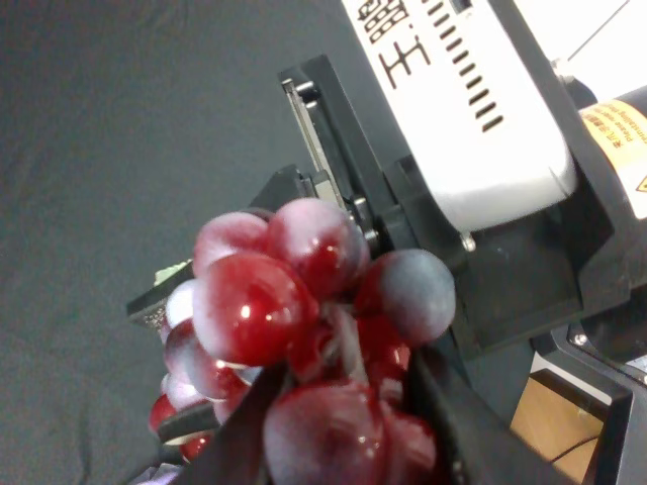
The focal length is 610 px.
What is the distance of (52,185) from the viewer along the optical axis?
450mm

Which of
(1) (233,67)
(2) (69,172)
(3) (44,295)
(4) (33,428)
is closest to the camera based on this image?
(4) (33,428)

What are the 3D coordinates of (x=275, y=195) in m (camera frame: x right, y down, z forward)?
(-0.015, -0.014, 0.189)

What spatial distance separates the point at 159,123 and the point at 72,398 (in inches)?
8.75

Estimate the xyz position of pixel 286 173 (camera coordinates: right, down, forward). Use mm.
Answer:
(-11, -21, 192)

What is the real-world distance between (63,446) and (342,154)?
297mm

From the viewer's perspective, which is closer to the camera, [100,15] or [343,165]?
[343,165]

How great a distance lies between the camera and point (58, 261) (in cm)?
43.1

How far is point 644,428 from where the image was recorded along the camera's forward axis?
1.379 feet

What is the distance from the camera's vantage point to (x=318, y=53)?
0.585 m

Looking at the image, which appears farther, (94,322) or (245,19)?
(245,19)

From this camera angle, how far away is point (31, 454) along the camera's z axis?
0.381 meters

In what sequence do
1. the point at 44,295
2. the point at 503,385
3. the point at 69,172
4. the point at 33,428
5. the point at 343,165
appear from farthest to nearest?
the point at 503,385 → the point at 69,172 → the point at 44,295 → the point at 33,428 → the point at 343,165

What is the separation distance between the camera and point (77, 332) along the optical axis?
41.7 centimetres

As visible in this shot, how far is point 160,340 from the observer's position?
431mm

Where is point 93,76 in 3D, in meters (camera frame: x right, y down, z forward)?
(-0.184, -0.131, 0.498)

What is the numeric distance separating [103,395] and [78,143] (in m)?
0.190

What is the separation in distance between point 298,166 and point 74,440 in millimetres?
269

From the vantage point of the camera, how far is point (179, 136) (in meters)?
0.501

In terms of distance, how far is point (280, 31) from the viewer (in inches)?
22.89

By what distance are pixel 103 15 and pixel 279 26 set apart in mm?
156

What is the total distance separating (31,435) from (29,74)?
271 millimetres

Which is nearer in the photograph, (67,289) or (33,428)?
(33,428)
